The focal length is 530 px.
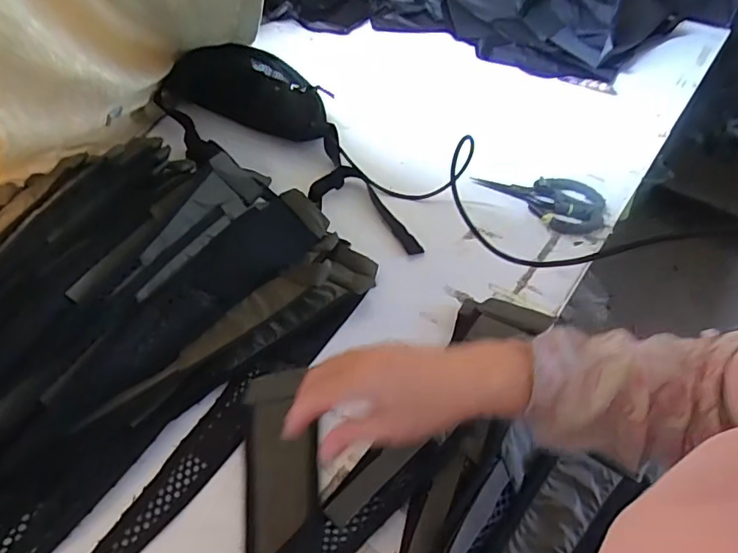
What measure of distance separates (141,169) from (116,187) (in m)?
0.054

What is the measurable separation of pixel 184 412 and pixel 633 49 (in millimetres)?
1052

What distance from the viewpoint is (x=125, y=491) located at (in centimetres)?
46.1

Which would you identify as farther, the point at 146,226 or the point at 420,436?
the point at 146,226

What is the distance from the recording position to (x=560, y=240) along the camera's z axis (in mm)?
692

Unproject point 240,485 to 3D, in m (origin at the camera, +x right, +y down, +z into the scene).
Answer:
(-0.116, 0.188, 0.472)

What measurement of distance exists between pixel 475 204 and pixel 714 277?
4.422 ft

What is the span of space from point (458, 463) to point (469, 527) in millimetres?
58

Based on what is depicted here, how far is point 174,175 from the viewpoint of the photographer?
2.154 feet

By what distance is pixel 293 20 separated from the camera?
105.0cm

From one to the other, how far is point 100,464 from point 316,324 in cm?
24.0

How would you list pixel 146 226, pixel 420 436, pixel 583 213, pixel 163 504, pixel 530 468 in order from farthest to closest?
pixel 583 213 > pixel 146 226 > pixel 530 468 > pixel 163 504 > pixel 420 436

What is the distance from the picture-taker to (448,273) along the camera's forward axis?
64.9 cm

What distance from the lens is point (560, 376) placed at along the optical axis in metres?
0.367

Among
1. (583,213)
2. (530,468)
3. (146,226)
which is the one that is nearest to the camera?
(530,468)

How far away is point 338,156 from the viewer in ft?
2.492

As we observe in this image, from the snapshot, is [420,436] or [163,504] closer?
[420,436]

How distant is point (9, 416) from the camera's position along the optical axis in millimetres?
448

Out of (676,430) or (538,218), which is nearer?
(676,430)

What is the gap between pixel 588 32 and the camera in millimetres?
1028

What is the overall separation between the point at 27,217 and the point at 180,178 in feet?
0.566

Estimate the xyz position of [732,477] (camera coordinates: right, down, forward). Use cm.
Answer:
(17.2, 9.5, 24.9)

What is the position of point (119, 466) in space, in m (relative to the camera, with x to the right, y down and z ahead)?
(-0.224, 0.170, 0.472)
